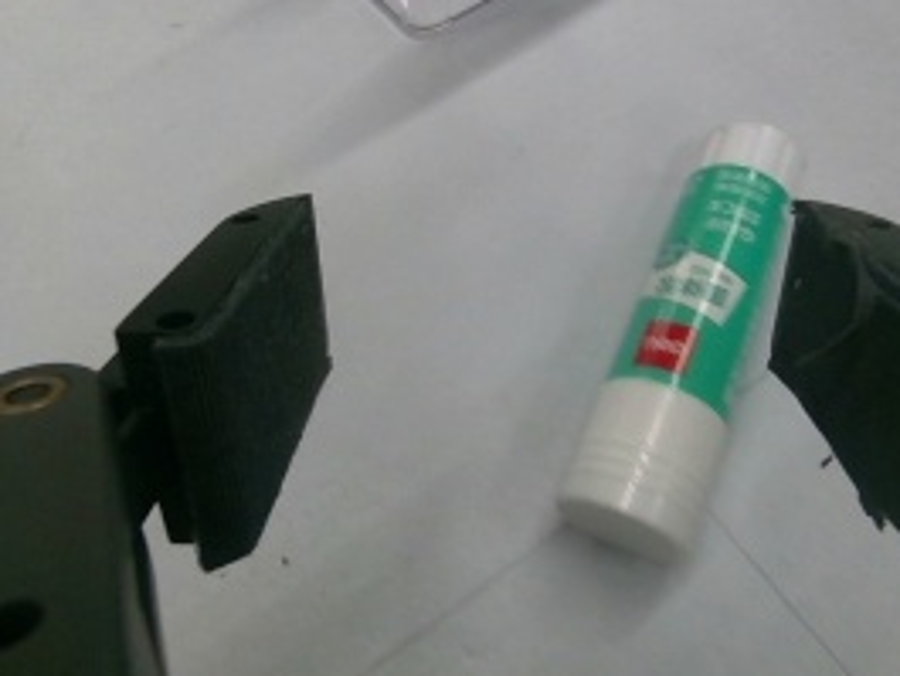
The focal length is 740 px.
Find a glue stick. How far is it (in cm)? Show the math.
Position in the image: (653, 439)
Edge pixels: (636, 312), (743, 355)
Apparent size = √((743 - 636)² + (355 - 312)²) = 115 px
True size ≈ 2.2 cm
Distance from the camera = focal length × true size / apparent size = 740 × 2.2 / 115 = 14.2 cm
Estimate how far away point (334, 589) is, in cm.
14.3
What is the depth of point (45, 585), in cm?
5.3
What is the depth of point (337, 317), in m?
0.17
